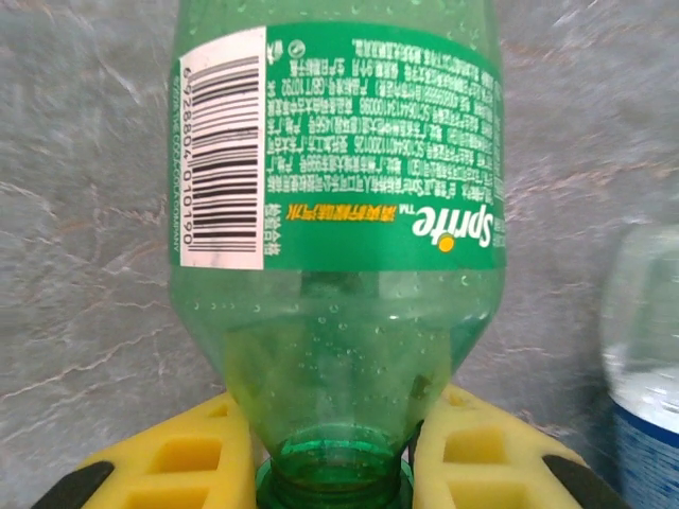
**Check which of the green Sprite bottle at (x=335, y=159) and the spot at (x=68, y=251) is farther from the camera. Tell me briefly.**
the spot at (x=68, y=251)

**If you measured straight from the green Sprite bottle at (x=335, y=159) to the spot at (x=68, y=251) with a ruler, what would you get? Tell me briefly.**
Somewhere around 3.8in.

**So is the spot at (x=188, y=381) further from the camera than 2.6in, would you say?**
Yep

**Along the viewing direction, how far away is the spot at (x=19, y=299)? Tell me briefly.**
Around 4.4in.

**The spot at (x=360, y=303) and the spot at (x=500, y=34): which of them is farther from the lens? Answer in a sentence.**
The more distant is the spot at (x=500, y=34).

